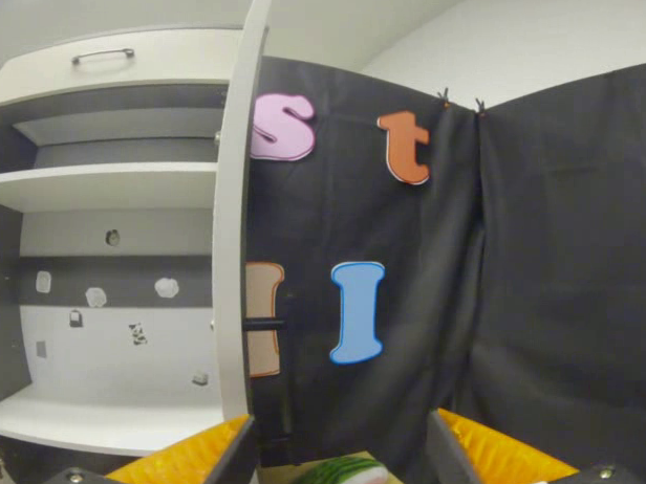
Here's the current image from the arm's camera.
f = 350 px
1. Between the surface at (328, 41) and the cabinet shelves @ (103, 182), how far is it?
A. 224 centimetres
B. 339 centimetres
A. 224 centimetres
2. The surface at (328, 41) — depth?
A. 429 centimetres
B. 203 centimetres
B. 203 centimetres
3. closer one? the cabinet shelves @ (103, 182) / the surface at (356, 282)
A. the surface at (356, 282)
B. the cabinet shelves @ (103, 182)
B. the cabinet shelves @ (103, 182)
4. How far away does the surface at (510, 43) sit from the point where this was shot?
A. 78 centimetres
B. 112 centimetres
B. 112 centimetres
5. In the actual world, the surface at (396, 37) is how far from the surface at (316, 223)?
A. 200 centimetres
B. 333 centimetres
A. 200 centimetres
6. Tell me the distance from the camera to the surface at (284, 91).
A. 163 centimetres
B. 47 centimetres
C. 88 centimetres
C. 88 centimetres
